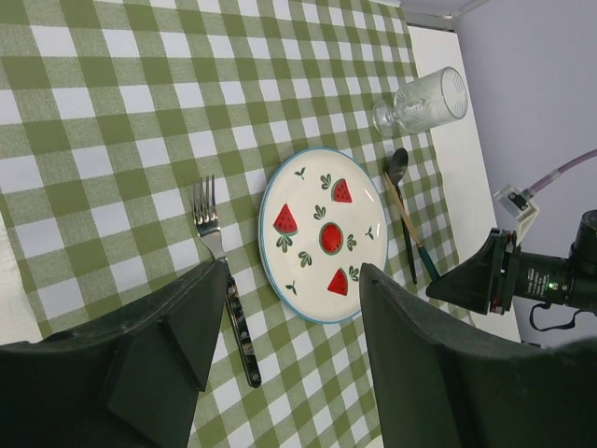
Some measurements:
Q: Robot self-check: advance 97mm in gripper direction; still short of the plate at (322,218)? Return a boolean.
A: true
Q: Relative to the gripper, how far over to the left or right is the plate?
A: right by 26mm
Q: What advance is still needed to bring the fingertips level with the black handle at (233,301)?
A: 84mm
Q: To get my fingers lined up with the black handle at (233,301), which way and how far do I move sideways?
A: left by 63mm
